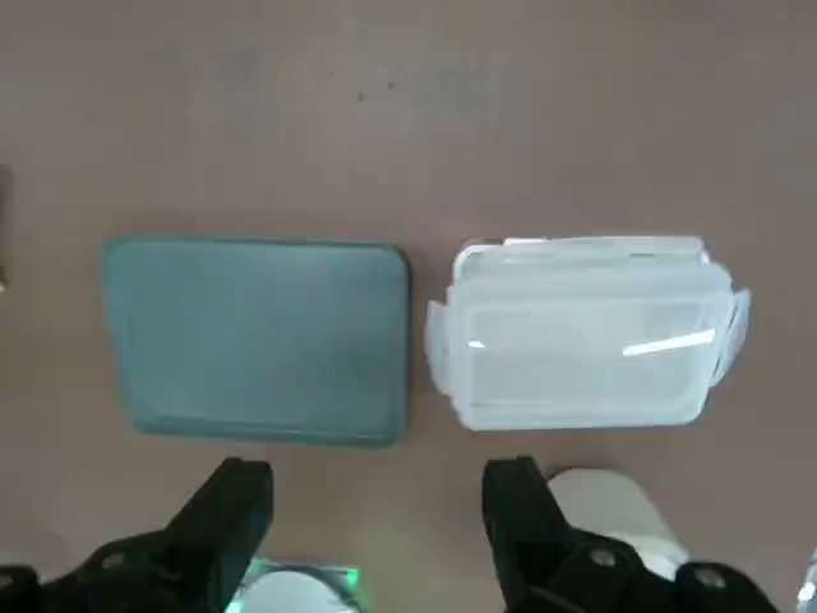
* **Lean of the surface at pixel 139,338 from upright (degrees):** 89
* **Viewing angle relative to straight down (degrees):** 17
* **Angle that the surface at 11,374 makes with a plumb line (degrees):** 90
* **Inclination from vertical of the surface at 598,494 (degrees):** 4
